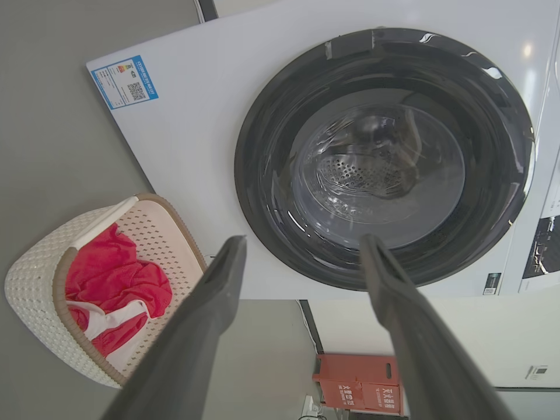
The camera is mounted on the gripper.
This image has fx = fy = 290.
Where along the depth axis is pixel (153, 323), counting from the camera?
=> 23.1 in
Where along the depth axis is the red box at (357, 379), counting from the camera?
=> 64.0 in
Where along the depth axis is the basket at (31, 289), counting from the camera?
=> 14.2 in
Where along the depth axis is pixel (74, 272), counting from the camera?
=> 18.2 in
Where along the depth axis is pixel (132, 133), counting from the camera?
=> 22.6 in
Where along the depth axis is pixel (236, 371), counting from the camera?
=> 36.0 in
